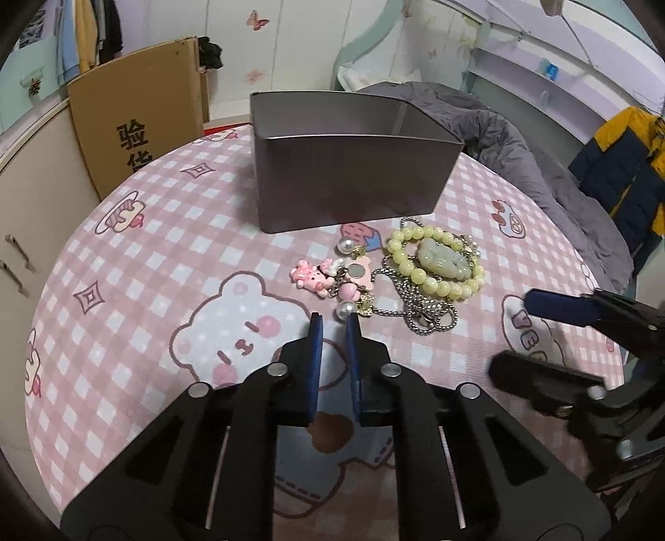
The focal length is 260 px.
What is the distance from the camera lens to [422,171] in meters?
0.162

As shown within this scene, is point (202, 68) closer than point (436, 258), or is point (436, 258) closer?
point (436, 258)

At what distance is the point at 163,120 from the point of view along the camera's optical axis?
58.3 cm

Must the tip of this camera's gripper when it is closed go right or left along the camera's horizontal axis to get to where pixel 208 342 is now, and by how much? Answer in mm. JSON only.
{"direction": "left", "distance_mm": 63}

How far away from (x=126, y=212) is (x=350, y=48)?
1.594 m

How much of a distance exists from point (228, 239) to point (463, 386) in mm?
149

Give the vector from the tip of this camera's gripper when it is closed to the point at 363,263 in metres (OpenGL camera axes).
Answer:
(0.018, 0.031, -0.024)

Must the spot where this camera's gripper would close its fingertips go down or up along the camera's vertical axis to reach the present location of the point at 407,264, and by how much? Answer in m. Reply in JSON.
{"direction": "up", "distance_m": 0.031}

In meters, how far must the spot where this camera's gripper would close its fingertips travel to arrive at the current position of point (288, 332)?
0.024

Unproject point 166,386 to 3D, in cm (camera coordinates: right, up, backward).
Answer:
(-8.1, -6.2, -9.2)

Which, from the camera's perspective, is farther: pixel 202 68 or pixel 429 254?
pixel 202 68

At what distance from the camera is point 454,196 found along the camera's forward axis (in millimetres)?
228

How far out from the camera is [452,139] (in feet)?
0.539

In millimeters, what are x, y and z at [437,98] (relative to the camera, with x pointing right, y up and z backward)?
(583, 903, -1176)

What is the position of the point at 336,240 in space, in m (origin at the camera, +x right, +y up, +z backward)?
(0.001, 0.011, -0.168)

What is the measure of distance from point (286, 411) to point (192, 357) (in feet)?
0.228

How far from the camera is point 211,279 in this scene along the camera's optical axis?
0.444 ft

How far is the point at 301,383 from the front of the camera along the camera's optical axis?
75 millimetres

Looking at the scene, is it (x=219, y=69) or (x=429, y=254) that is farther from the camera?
(x=219, y=69)

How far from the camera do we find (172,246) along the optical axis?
144mm

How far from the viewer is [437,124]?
0.176m

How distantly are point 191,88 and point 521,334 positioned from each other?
0.903 m

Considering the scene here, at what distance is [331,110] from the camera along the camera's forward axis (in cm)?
19.6

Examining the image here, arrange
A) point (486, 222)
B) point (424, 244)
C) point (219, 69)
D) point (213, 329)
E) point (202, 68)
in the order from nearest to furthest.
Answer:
point (213, 329) < point (424, 244) < point (486, 222) < point (202, 68) < point (219, 69)

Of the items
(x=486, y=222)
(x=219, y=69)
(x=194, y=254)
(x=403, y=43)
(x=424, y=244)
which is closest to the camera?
(x=194, y=254)

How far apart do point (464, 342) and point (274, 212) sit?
138mm

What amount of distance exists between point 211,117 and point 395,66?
1.213 metres
